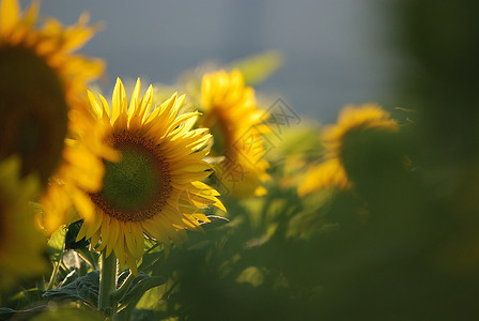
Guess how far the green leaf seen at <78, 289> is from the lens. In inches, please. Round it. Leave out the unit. 32
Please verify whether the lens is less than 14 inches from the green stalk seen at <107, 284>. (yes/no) No
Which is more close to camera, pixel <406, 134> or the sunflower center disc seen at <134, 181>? pixel <406, 134>
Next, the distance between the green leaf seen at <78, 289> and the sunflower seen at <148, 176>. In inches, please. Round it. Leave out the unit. 6
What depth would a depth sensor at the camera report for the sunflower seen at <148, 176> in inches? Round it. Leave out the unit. 33
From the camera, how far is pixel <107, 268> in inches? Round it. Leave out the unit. 32
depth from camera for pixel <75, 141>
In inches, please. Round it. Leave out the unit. 28
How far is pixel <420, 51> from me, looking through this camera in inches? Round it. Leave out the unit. 17
